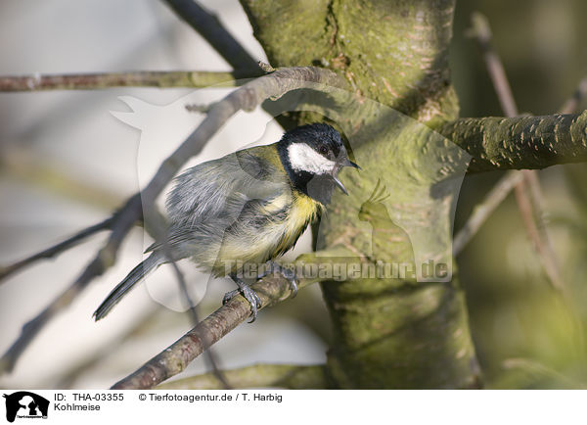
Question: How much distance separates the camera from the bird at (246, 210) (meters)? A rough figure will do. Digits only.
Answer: 0.35

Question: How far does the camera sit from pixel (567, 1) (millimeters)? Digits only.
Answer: 486

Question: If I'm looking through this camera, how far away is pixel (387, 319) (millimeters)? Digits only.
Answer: 353

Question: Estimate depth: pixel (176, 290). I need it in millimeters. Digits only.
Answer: 340

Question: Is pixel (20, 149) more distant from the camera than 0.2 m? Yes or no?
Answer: Yes.

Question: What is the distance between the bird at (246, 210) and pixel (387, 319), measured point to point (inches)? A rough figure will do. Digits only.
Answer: 3

